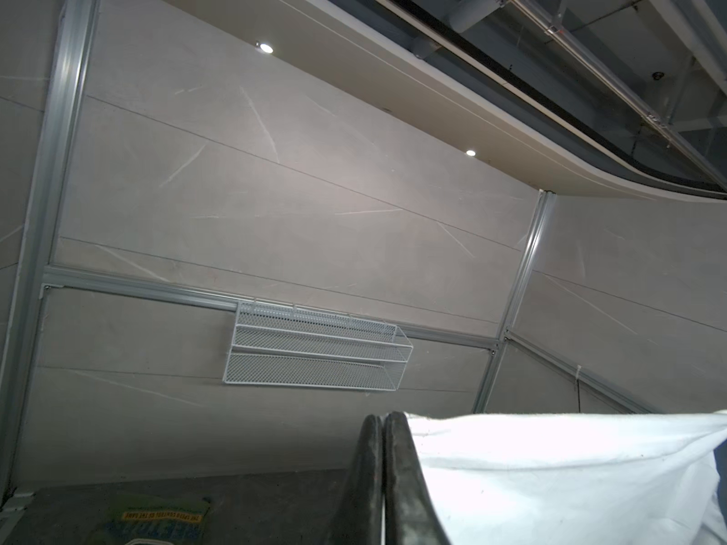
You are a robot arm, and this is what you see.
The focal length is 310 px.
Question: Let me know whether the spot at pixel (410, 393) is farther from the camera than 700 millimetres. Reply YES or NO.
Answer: YES

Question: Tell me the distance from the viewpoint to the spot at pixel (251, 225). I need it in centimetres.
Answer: about 70.6 centimetres

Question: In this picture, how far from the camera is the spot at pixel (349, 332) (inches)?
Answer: about 32.3 inches

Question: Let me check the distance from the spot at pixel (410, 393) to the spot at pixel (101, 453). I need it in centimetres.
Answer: about 76.9 centimetres

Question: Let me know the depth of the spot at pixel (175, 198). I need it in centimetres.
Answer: about 64.7 centimetres

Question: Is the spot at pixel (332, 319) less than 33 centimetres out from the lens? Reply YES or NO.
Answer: NO

